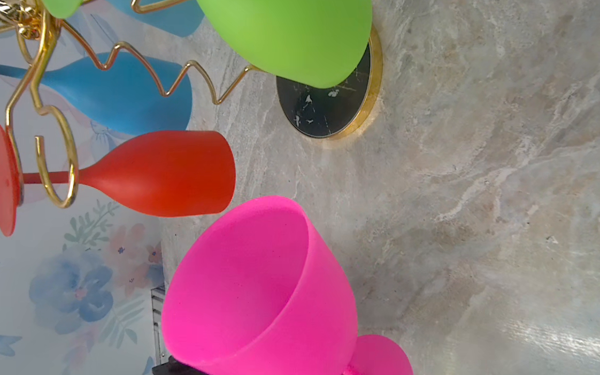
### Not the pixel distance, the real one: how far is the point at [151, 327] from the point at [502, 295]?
78.1 centimeters

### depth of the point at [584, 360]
28.2 centimeters

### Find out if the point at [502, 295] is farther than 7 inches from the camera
yes

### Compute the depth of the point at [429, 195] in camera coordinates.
37.5 centimeters

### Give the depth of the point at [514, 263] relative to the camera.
31.8 centimeters

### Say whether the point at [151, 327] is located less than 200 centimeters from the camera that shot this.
yes

